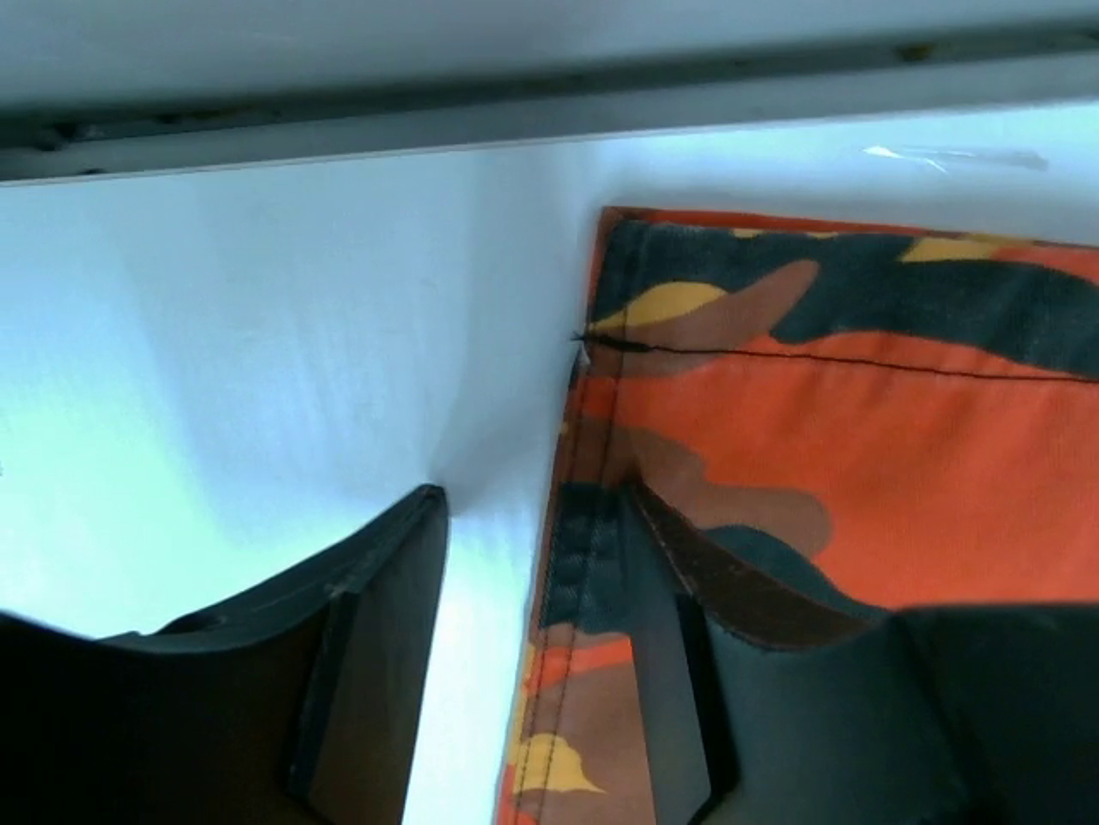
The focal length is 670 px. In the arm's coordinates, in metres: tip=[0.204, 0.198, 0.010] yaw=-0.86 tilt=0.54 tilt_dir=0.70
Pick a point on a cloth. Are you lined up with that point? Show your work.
Cloth: pixel (861, 403)
Where the gripper would land: (528, 495)
Error right in the image: about 0.069 m
Error up in the image: about 0.022 m
Image right, in the arm's axes = (cos(yaw), sin(yaw)) = (cos(-0.86), sin(-0.86)) = (0.652, -0.758)
Image up, in the arm's axes = (-sin(yaw), cos(yaw)) = (0.758, 0.652)
Move = error right * image right + error up * image up = 0.069 * (0.652, -0.758) + 0.022 * (0.758, 0.652) = (0.062, -0.038) m
Target = tip + move = (0.204, 0.198) + (0.062, -0.038) = (0.266, 0.160) m
Distance to move = sqrt(0.062^2 + (-0.038)^2) = 0.073 m
Lined up (within 0.02 m)? 0.073 >= 0.02, so no
